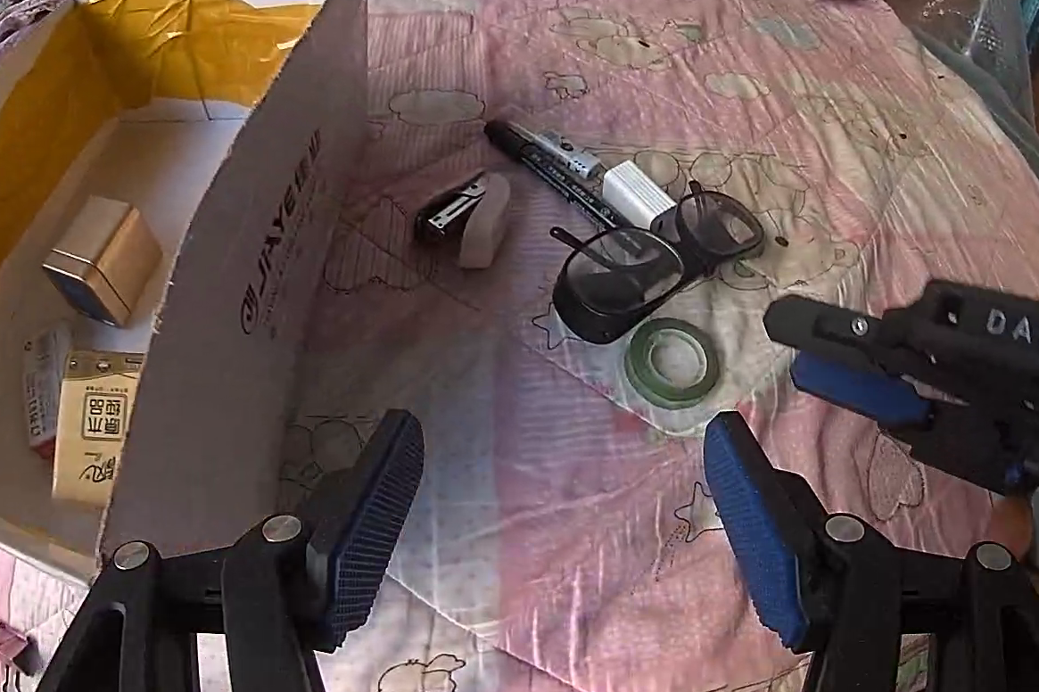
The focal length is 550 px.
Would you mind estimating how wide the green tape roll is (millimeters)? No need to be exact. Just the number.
50

